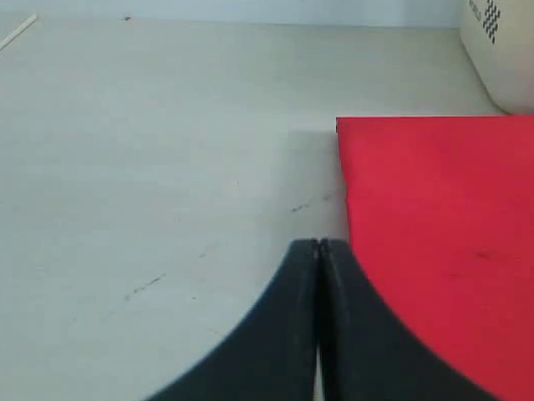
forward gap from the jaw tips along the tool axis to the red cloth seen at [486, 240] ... 198 millimeters
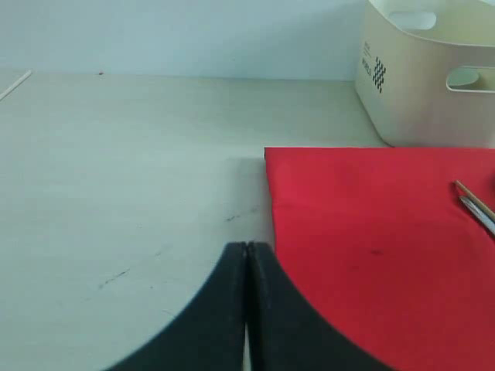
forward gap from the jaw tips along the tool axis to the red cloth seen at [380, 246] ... 193 millimeters
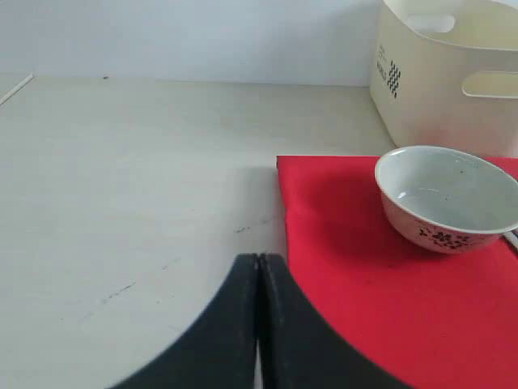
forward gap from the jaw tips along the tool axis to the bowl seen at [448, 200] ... 258 millimeters
